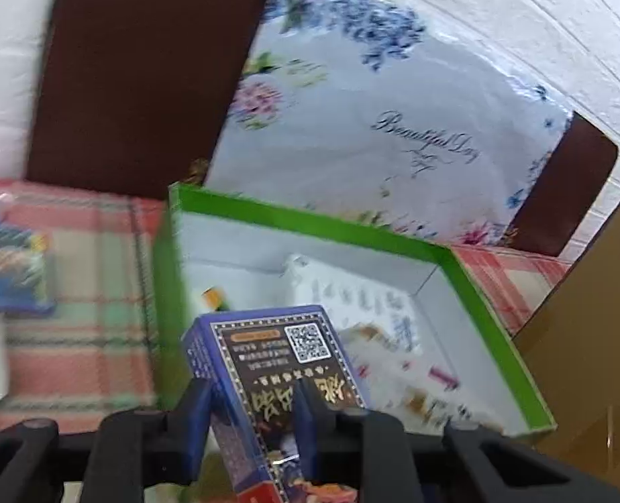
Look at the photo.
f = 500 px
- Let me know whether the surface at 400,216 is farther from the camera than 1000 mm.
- no
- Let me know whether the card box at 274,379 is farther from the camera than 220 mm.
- no
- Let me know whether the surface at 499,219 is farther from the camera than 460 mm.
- yes
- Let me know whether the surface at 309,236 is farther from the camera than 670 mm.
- no
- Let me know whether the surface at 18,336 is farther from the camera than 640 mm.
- no
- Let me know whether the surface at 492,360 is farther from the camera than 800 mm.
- no
